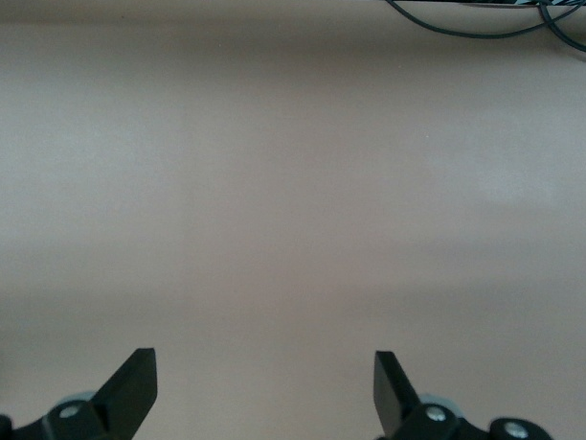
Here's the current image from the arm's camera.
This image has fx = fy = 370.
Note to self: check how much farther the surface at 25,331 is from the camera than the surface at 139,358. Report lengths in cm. 41.6 cm
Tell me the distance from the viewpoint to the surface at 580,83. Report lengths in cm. 53.7 cm
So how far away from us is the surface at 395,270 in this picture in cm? 55.5 cm
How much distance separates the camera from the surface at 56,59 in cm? 51.8 cm
